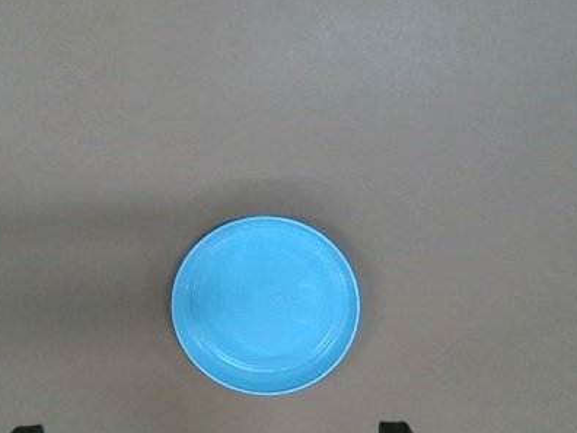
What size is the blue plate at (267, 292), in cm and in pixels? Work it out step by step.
Real size ≈ 19.7 cm
Opposite edges: (172, 305), (359, 305)
Apparent size = 359 - 172 = 187 px
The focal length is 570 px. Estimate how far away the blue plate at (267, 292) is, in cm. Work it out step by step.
Depth = focal length * real size / apparent size = 570 * 19.7 / 187 = 60.0 cm
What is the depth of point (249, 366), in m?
0.62
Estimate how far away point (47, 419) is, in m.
0.66
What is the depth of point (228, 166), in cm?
58.9
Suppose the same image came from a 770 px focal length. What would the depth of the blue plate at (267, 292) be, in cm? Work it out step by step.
Depth = focal length * real size / apparent size = 770 * 19.7 / 187 = 81.1 cm
